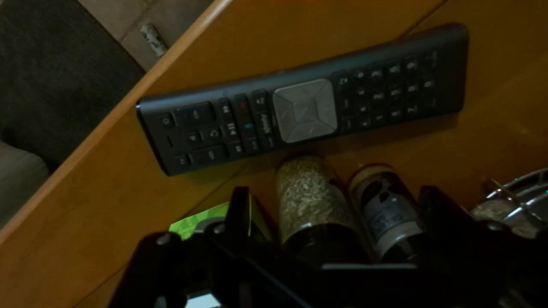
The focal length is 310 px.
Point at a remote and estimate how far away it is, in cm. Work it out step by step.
Location: (391, 84)
Opposite edges: (149, 141), (466, 64)
Size in the image = sqrt((466 - 149)**2 + (141 - 64)**2) = 326 px
Real size ~ 18.5 cm
Distance from the camera = focal length * real size / size in the image = 310 * 18.5 / 326 = 17.6 cm
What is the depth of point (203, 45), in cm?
18.6
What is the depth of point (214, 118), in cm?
17.8
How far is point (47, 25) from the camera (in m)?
1.02
